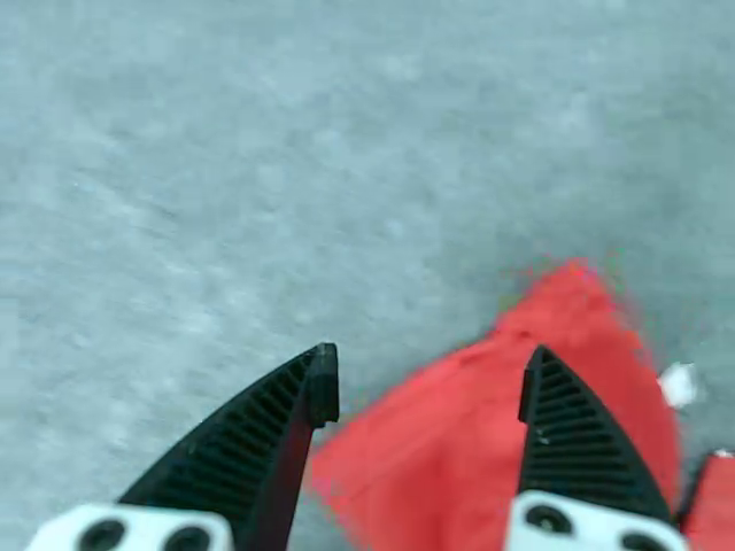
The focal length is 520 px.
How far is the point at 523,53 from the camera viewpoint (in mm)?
171

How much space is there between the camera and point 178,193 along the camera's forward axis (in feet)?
0.601

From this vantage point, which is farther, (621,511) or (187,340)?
(187,340)

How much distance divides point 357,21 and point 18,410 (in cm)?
19.6

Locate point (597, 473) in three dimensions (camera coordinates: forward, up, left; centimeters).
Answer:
(8.4, -3.2, -3.9)

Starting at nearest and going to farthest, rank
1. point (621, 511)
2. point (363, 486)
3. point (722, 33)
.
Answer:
point (621, 511), point (722, 33), point (363, 486)

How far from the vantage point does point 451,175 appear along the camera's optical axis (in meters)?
0.184

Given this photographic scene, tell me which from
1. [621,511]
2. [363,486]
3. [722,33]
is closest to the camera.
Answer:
[621,511]

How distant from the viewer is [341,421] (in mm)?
216

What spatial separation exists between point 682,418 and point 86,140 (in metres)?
0.256

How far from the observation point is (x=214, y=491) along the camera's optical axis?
0.084 m

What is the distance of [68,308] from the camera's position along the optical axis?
0.196 m

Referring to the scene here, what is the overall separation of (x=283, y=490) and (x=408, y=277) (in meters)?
0.112

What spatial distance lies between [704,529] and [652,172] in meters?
0.166

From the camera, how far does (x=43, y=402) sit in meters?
0.209

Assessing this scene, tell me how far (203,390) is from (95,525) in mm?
138

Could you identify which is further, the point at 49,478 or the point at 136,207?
the point at 49,478

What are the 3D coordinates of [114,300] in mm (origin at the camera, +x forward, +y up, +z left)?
(195, -10, 90)

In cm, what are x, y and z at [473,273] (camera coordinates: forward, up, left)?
(19.6, -0.1, -4.4)

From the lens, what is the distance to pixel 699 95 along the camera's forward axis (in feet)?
0.581

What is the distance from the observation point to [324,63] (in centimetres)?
17.1

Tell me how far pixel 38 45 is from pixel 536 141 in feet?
0.544
